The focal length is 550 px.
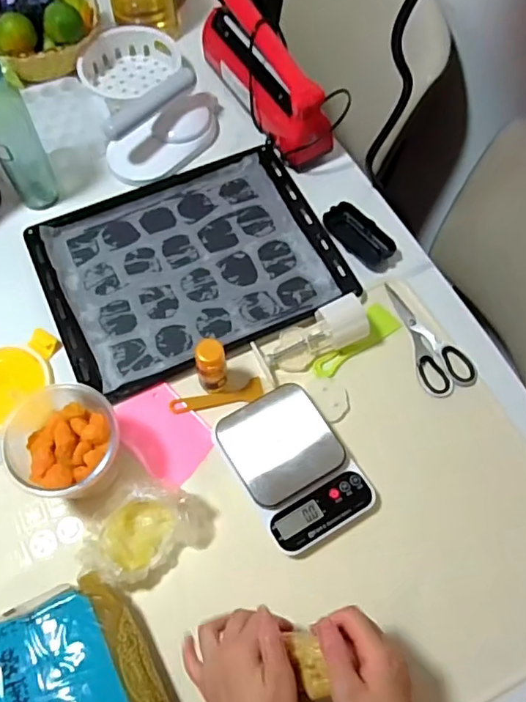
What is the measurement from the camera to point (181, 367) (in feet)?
2.327

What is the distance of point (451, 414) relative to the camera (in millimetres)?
691

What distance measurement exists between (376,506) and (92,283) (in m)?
0.480

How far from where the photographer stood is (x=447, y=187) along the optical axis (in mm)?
1123

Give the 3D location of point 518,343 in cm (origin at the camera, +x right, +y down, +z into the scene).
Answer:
(42.3, -0.9, 93.3)

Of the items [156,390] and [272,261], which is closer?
[156,390]

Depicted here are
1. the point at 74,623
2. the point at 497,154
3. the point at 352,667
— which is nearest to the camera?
the point at 352,667

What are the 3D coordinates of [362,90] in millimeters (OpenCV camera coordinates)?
(173, -453, 1011)

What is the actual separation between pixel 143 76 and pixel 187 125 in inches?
6.14

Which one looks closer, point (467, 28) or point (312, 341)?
point (312, 341)

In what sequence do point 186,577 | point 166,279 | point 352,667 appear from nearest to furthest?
point 352,667 < point 186,577 < point 166,279

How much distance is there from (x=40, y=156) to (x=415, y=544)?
716mm

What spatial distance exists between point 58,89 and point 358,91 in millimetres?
511

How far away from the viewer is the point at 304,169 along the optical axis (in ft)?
2.859

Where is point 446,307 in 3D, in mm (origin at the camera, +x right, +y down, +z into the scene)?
(248, -56, 761)

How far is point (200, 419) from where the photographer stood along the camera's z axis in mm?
679

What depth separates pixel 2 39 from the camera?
0.837 m

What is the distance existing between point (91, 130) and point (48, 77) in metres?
0.124

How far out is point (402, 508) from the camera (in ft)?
2.080

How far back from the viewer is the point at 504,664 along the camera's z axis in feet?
1.870

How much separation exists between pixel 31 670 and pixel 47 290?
466mm

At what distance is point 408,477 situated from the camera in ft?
2.137

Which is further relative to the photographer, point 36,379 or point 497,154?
point 497,154
